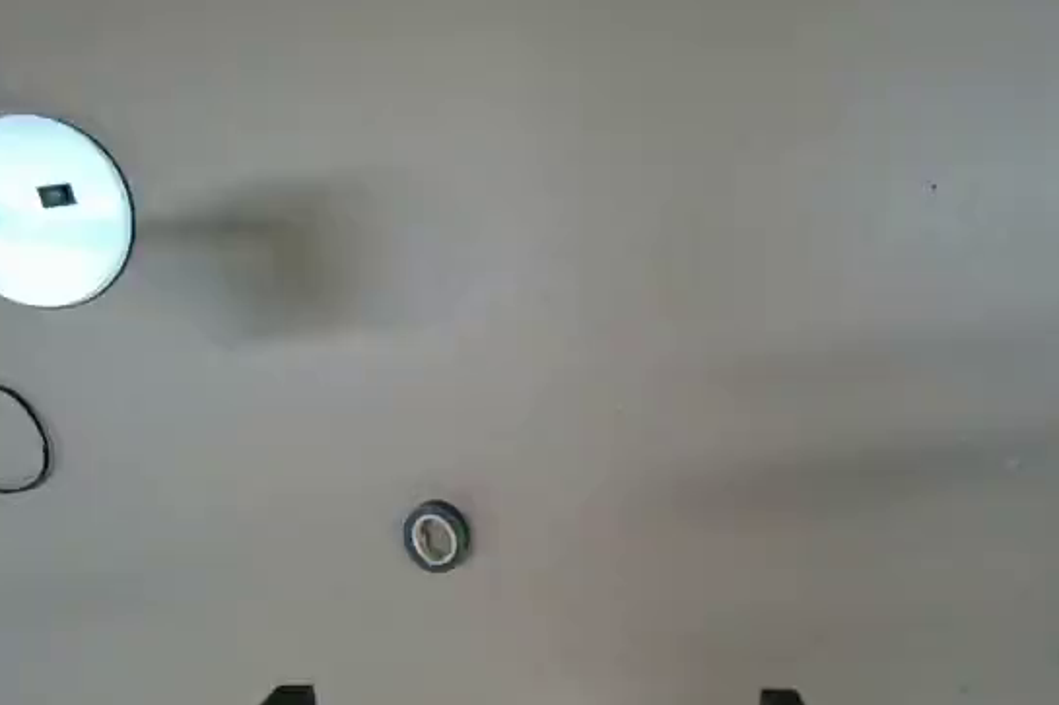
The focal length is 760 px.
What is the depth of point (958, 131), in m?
0.544
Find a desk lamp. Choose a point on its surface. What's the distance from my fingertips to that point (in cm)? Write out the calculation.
Where the fingertips would meet: at (542, 700), depth ≈ 15.6 cm
Desk lamp: at (41, 234), depth ≈ 55.6 cm
Forward = object depth - fingertip depth = 55.6 - 15.6 = 40.0 cm
Right of the fingertips ≈ -39.4 cm
Down from the fingertips ≈ -21.6 cm
Straight-line distance = √(forward² + right² + down²) = √(40.0² + (-39.4)² + (-21.6)²) = 60.2 cm
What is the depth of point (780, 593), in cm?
61.2
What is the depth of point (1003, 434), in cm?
58.4
